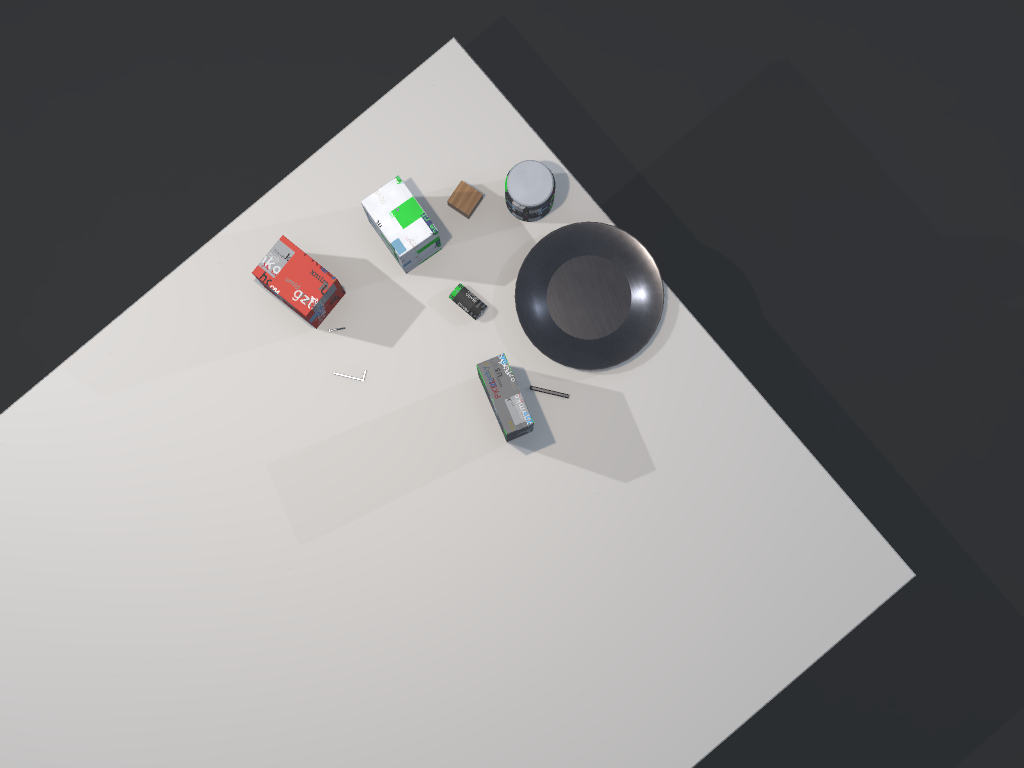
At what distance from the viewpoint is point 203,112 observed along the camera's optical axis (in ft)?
12.80

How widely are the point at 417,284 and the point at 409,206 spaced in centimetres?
19.1

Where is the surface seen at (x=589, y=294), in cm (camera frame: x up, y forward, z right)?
(12.6, 309.9, 10.9)

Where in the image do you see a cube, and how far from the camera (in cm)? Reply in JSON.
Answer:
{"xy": [465, 199], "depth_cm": 307.8}

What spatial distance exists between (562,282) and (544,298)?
1.34 inches

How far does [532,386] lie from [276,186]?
0.46 m

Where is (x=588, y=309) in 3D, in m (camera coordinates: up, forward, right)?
(0.105, 3.098, 0.108)

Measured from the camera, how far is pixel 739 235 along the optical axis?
152.82 inches

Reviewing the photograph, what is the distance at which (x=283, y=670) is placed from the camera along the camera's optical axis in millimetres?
3060

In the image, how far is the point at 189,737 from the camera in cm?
305.3

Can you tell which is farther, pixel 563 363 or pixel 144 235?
pixel 144 235

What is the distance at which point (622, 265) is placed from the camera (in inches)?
122.07

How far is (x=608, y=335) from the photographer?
3094 millimetres

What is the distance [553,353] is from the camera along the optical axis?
3.08m

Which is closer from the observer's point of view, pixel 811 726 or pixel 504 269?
pixel 504 269

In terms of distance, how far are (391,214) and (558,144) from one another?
1.01 m

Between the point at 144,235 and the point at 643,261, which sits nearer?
the point at 643,261

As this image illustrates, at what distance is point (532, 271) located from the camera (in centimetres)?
309.0
